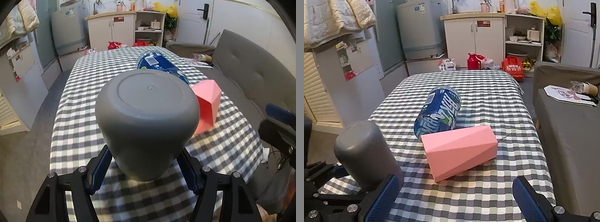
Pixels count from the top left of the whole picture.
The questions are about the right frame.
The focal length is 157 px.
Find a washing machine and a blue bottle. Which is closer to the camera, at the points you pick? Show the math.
Washing machine: pixel (420, 31), depth ≈ 156.5 cm
Blue bottle: pixel (439, 113), depth ≈ 23.2 cm
Depths: 23.2 < 156.5
Answer: blue bottle
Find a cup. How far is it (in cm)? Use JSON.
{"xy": [365, 153], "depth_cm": 14.9}
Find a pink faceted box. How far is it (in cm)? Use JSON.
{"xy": [460, 152], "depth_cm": 19.1}
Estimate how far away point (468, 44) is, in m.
1.661
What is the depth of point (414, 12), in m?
1.391
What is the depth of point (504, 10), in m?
1.404
